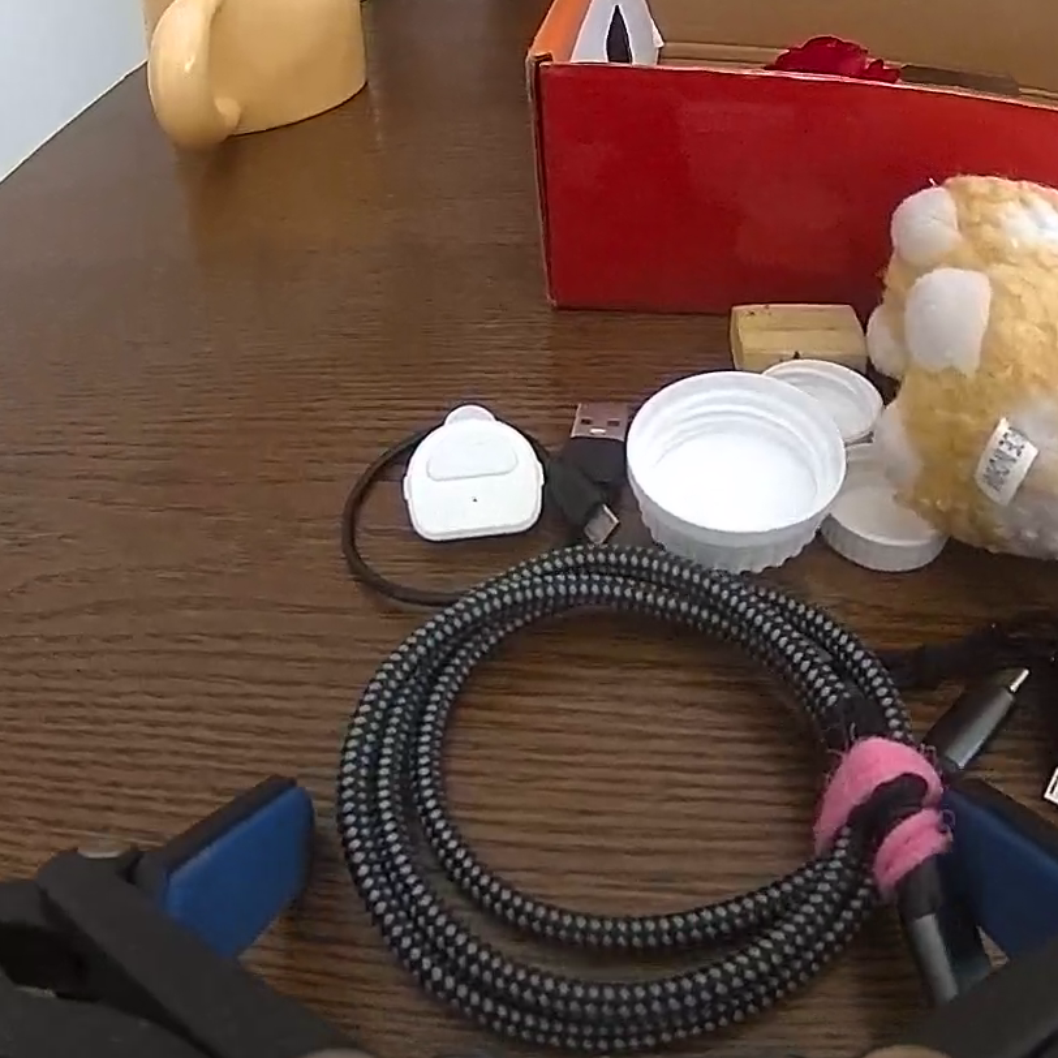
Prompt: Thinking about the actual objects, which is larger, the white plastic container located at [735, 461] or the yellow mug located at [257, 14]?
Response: The yellow mug.

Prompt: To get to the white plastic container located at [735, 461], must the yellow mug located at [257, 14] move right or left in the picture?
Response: Right.

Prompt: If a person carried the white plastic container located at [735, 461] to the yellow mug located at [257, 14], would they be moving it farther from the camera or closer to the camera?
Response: Farther.

